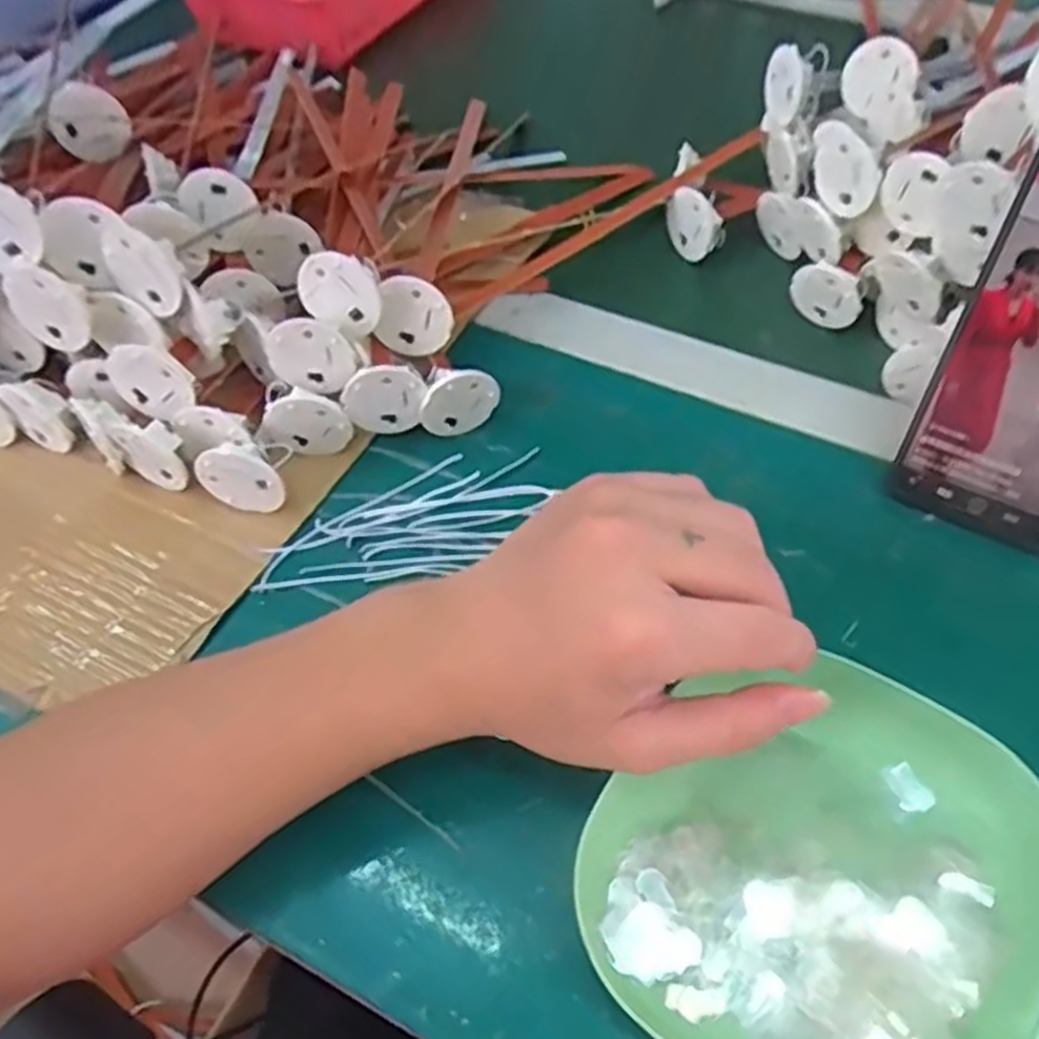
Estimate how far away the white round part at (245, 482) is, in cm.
36.6
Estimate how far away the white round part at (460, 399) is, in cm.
39.8
